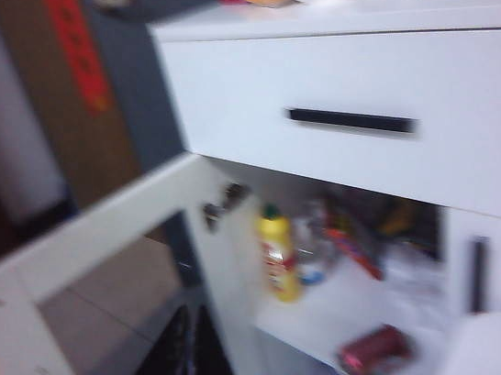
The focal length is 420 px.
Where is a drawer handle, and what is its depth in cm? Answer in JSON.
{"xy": [341, 118], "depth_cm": 46.9}
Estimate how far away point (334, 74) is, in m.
0.462
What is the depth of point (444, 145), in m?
0.421
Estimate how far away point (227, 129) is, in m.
0.619
